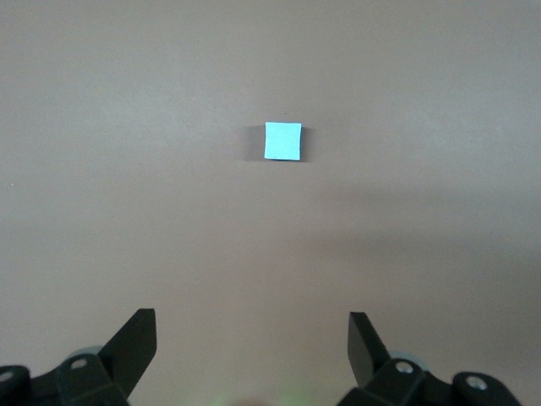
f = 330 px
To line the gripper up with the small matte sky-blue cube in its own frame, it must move 14.6 cm up.
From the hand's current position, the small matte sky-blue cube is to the right.
